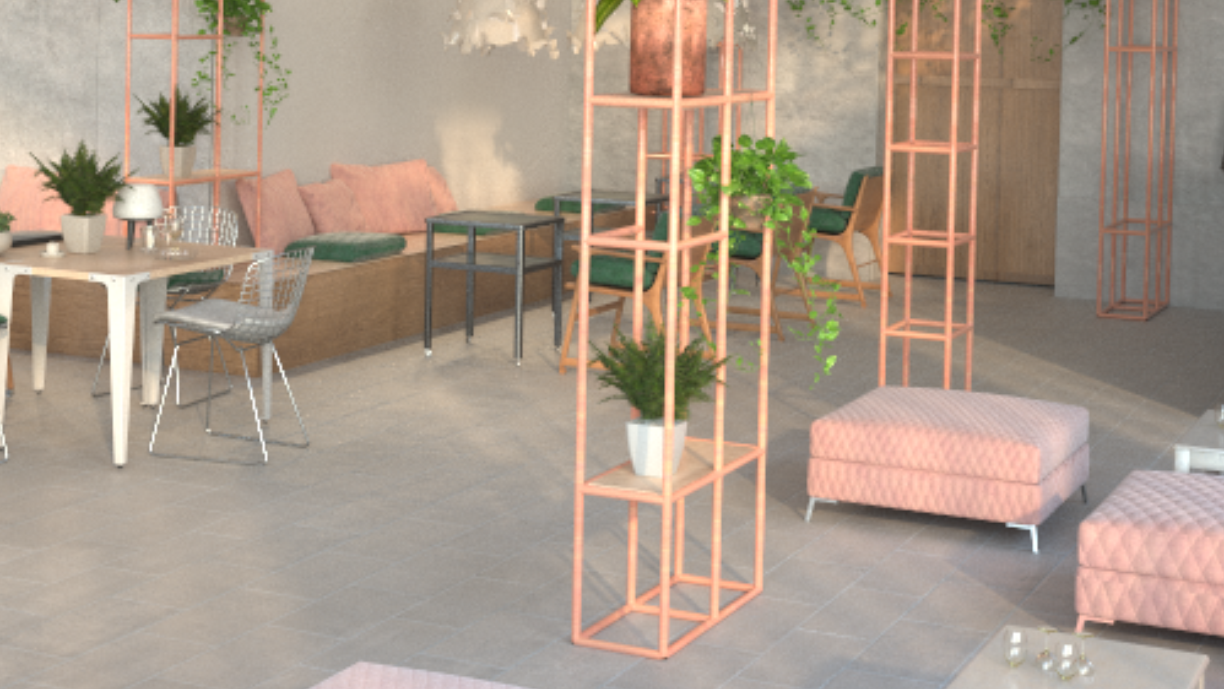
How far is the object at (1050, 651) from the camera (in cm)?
535.7
